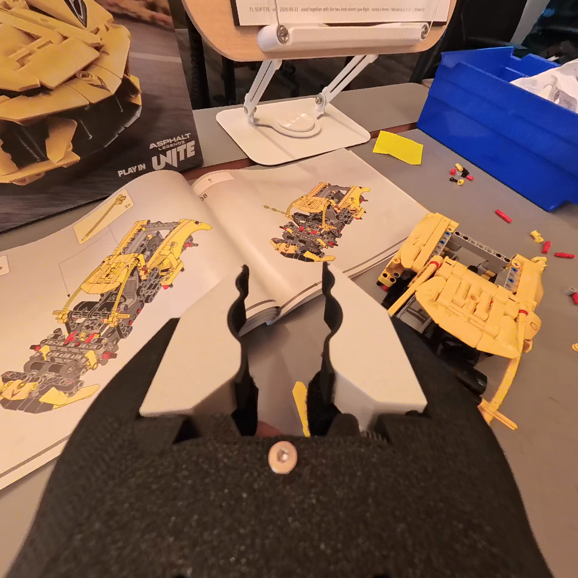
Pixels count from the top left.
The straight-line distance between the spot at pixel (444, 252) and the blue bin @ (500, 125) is 26 cm.
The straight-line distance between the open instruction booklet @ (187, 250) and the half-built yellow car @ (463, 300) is 21 cm.
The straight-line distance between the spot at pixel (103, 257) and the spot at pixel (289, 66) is 277 cm.
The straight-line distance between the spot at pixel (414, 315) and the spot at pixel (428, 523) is 19 cm.
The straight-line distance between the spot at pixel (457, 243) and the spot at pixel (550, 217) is 24 cm.
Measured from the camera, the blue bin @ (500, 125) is 35 cm away.
